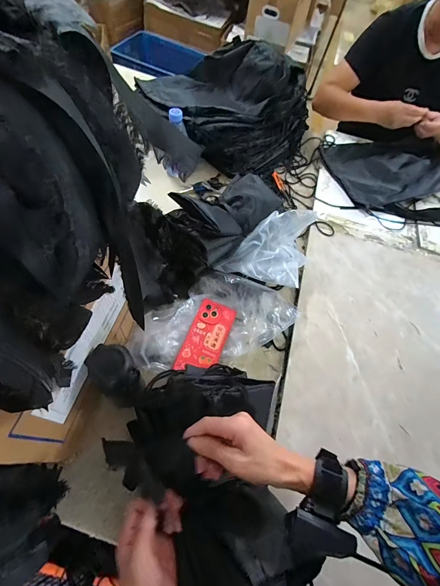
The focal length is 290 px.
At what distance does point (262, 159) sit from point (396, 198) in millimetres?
404

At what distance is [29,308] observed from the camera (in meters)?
0.184

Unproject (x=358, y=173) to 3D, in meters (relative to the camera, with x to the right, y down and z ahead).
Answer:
(0.417, -0.360, 0.863)

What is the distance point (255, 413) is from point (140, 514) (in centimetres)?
17.9

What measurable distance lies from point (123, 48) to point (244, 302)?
6.971ft

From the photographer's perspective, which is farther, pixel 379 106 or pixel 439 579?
pixel 379 106

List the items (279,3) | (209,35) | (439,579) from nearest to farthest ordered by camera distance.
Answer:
(439,579) < (279,3) < (209,35)

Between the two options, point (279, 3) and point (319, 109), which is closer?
point (319, 109)

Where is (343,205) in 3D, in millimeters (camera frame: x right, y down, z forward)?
(348, -248, 808)

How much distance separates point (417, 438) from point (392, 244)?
1.544ft

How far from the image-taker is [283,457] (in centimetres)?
32.9

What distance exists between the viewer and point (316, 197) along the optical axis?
82.6 centimetres

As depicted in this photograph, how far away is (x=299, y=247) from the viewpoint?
0.746 metres

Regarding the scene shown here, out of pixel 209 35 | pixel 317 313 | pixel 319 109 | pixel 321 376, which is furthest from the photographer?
pixel 209 35

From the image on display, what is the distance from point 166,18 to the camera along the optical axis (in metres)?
1.814

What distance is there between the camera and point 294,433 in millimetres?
508

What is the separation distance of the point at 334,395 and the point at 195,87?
3.153 ft

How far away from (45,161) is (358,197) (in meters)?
0.843

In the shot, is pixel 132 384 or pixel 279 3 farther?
pixel 279 3

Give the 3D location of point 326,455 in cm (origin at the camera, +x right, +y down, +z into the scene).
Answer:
(12.7, 19.6, 34.4)

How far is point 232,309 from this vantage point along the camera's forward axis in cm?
60.9

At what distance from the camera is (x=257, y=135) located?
0.840 meters

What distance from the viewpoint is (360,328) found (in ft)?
2.063
